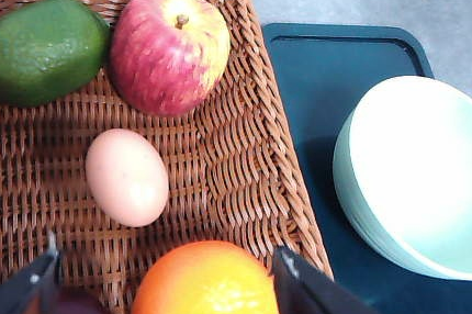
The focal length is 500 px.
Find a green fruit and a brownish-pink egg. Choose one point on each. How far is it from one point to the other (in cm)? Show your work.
Green fruit: pixel (44, 49), depth ≈ 26.8 cm
Brownish-pink egg: pixel (125, 168), depth ≈ 26.7 cm
Difference across the image ≈ 7.7 cm
Depth difference = 26.8 - 26.7 = 0.1 cm
Total distance = sqrt(difference across the image^2 + depth difference^2) = sqrt(7.7^2 + 0.1^2) = 7.7 cm
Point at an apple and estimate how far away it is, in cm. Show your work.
Position in the image: (171, 45)
Edge pixels: (114, 31), (221, 74)
Apparent span = sqrt((221 - 114)^2 + (74 - 31)^2) = 115 px
Real span ≈ 6.7 cm
Depth = focal length * real span / apparent span = 500 * 6.7 / 115 = 29.1 cm
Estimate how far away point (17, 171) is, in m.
0.29
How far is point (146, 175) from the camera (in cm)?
26.8
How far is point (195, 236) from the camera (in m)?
0.31
